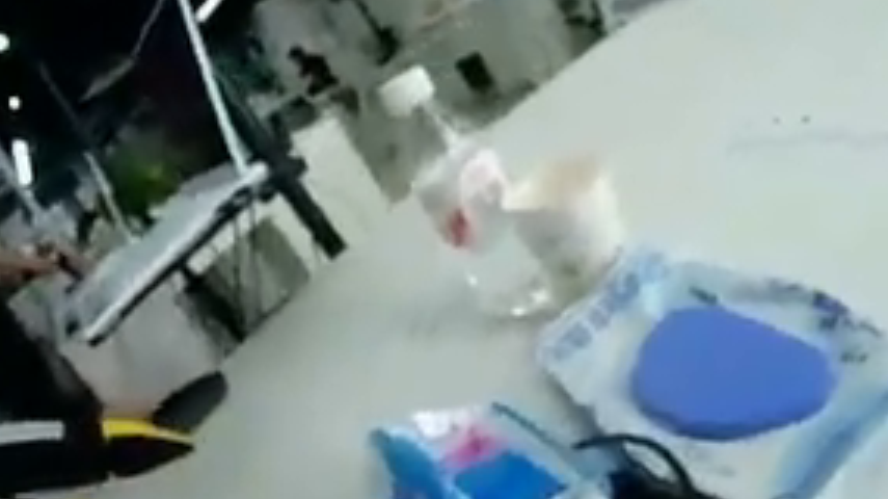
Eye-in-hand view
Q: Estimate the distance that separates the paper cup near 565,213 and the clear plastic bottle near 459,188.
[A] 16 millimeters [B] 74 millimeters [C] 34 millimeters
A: B
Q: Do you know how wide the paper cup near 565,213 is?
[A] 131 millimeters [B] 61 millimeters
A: B
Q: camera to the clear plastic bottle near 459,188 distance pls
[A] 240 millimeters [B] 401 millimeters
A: B
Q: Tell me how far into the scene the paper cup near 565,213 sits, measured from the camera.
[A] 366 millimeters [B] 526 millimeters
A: A
